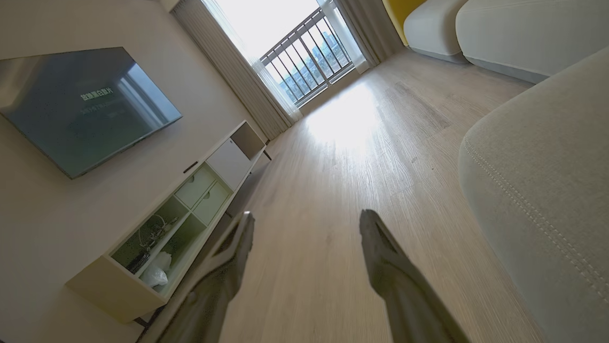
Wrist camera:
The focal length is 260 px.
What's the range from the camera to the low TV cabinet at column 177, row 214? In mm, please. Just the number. 1596
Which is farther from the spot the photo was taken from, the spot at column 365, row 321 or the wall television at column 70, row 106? wall television at column 70, row 106
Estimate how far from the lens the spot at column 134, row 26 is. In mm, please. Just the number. 2608
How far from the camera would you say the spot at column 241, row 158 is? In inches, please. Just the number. 90.0
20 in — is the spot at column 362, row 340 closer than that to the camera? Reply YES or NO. NO.
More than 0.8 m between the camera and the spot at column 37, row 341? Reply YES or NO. YES.
